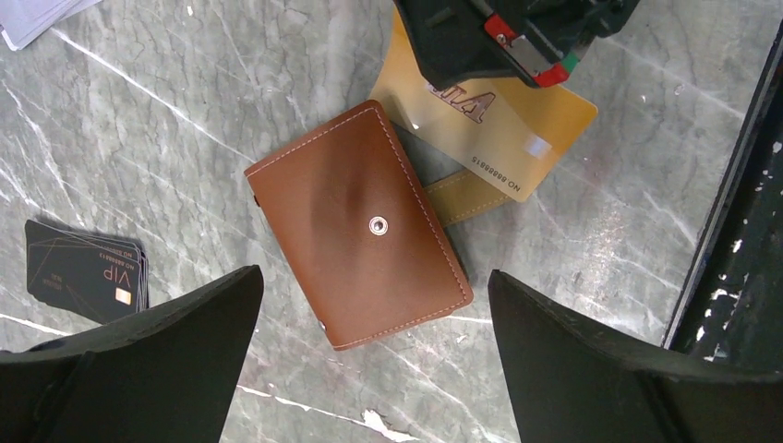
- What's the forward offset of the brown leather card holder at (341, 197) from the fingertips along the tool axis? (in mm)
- 45 mm
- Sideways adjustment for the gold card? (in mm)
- right: 51 mm
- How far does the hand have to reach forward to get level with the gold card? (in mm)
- 53 mm
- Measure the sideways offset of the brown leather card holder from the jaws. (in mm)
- left: 17 mm
